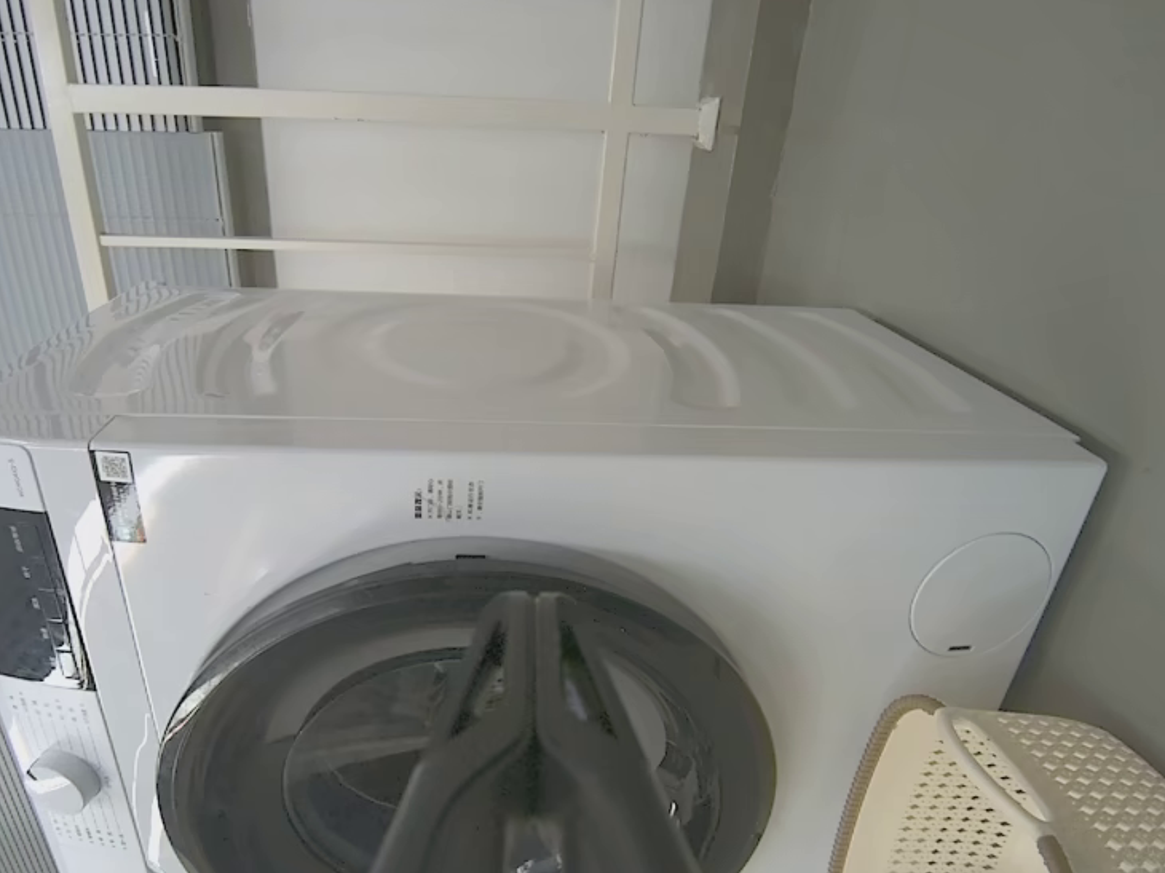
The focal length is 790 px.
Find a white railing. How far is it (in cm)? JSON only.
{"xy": [613, 117], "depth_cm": 103.3}
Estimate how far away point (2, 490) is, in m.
0.484
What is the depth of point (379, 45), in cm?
104.0
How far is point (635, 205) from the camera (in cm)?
112.3
